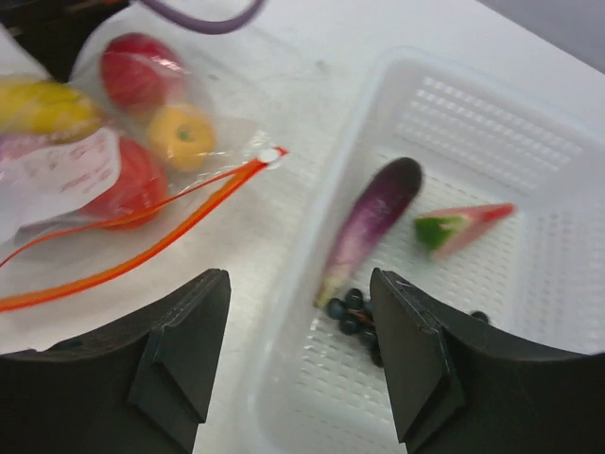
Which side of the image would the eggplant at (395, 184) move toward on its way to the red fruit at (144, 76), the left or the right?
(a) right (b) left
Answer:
b
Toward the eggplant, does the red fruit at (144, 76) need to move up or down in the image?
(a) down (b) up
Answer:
a
